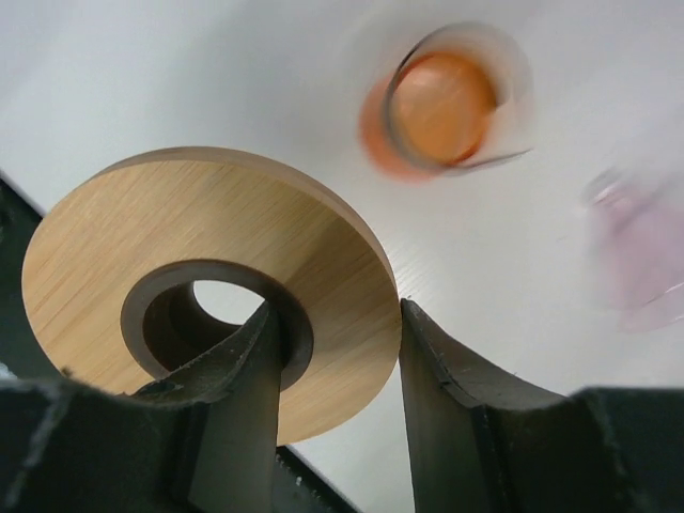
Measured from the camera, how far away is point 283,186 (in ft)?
0.371

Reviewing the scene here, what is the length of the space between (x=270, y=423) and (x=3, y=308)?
0.380m

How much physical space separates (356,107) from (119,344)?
0.870ft

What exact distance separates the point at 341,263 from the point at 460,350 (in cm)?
4.5

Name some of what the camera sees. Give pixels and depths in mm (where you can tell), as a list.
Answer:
- orange stand (444, 107): 222 mm
- tan ring (204, 268)
- dripper (641, 251): 358 mm

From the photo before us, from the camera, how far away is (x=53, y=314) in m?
0.129

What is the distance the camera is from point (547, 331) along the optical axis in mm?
376

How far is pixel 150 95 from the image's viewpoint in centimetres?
33.2

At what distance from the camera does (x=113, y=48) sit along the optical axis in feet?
1.069

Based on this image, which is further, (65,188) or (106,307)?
(65,188)

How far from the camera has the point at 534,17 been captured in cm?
32.3

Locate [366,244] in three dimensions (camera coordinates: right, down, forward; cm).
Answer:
(0.7, -0.3, 12.2)

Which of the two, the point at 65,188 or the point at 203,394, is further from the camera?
the point at 65,188

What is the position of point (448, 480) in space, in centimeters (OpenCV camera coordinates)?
(1.9, 4.0, 7.1)

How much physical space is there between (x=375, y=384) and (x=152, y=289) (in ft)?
0.266

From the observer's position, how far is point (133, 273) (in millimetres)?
123

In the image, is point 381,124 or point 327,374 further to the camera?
point 381,124

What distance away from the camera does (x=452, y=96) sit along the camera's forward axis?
0.222 m
